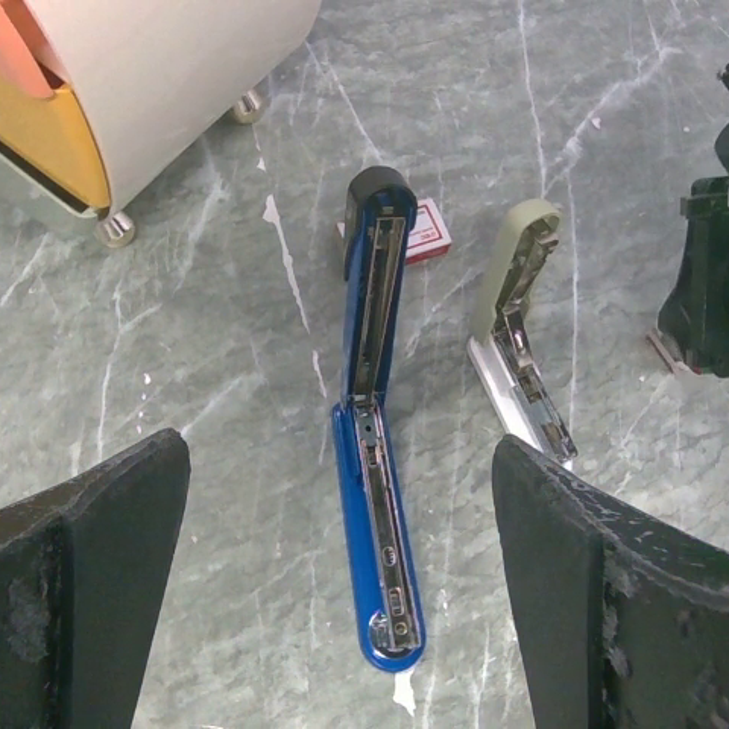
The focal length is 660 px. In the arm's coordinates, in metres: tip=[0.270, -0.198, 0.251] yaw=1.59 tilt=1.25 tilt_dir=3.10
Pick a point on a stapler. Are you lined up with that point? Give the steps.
Stapler: at (378, 456)
Where the gripper would land, going straight down: (281, 543)
Gap right in the picture ≈ 0.050 m
Gap up in the picture ≈ 0.046 m
Picture right, in the arm's axes = (cos(yaw), sin(yaw)) = (cos(1.59), sin(1.59)) = (-0.019, 1.000)
Picture up, in the arm's axes = (-sin(yaw), cos(yaw)) = (-1.000, -0.019)
Move = gap right × picture right + gap up × picture up = 0.050 × (-0.019, 1.000) + 0.046 × (-1.000, -0.019) = (-0.047, 0.049) m
Goal = tip + move = (0.270, -0.198) + (-0.047, 0.049) = (0.223, -0.149) m
Length of the move = √((-0.047)² + 0.049²) = 0.068 m
Lined up (within 0.02 m)? 0.068 ≥ 0.02, so no
